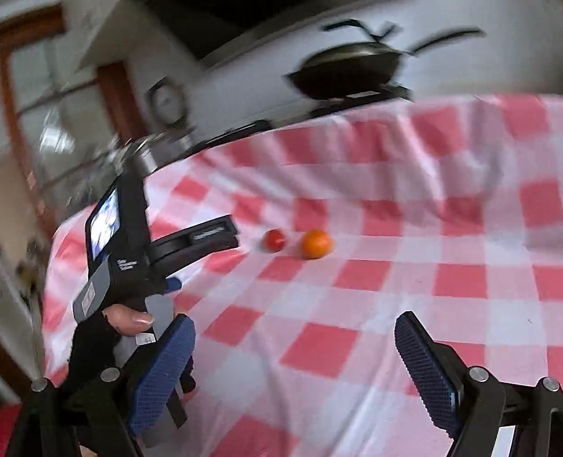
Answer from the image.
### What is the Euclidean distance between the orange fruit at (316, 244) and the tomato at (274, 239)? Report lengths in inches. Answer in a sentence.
The straight-line distance between the orange fruit at (316, 244) and the tomato at (274, 239) is 3.1 inches.

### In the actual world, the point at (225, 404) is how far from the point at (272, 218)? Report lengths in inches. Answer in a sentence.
The distance from the point at (225, 404) to the point at (272, 218) is 12.2 inches.

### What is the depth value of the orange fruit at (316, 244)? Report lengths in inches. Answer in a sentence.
The orange fruit at (316, 244) sits 14.0 inches from the camera.

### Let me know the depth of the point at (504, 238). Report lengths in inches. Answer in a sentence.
In this image, the depth of the point at (504, 238) is roughly 10.0 inches.

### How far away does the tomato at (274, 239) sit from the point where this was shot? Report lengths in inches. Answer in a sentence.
The distance from the camera to the tomato at (274, 239) is 16.3 inches.

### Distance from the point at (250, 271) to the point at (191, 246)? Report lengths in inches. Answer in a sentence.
Measured in 3D, the distance from the point at (191, 246) to the point at (250, 271) is 7.4 inches.

